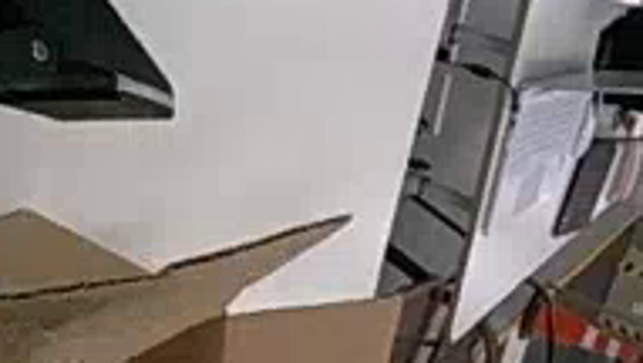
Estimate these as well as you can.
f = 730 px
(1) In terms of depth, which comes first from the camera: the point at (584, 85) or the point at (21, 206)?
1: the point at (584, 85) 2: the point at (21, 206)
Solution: 2
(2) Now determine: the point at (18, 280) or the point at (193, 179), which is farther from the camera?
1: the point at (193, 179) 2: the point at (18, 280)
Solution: 1
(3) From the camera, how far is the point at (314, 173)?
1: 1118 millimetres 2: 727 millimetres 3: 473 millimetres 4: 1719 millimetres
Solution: 3
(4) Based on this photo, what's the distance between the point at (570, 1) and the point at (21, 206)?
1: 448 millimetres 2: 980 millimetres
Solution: 2
